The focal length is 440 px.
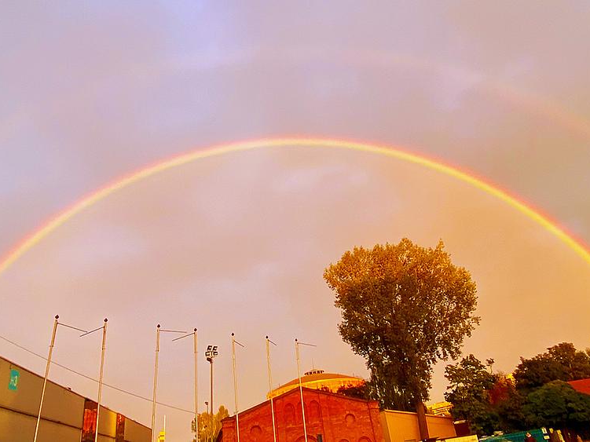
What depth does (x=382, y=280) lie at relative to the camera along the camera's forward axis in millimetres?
45150

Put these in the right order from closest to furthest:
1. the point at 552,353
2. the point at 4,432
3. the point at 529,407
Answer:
the point at 4,432
the point at 529,407
the point at 552,353

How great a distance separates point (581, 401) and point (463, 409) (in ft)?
35.0

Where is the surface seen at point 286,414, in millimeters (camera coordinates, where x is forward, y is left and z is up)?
(49003, 902, -21559)

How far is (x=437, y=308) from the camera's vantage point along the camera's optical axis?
44.3m

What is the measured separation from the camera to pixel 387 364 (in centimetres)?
4364

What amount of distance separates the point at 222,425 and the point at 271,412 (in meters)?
5.64

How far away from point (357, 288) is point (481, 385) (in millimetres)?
16302

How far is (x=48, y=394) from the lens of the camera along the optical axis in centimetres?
4149

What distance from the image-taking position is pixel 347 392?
2460 inches

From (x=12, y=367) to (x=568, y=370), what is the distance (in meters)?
66.4

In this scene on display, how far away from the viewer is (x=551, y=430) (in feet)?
123

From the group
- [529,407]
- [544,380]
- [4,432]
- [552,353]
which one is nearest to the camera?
[4,432]

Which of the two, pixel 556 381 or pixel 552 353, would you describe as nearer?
pixel 556 381

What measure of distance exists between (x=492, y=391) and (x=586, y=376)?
25.5m

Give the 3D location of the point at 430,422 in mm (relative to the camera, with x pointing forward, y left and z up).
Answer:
(53495, -16669, -24705)

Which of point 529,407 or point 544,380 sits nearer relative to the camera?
point 529,407

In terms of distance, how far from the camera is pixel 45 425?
4114 cm

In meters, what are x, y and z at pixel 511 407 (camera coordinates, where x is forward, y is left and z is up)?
(44.79, -22.21, -19.21)

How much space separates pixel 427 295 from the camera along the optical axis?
4430cm

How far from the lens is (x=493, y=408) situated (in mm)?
45531

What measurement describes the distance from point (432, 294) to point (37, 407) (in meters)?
38.1
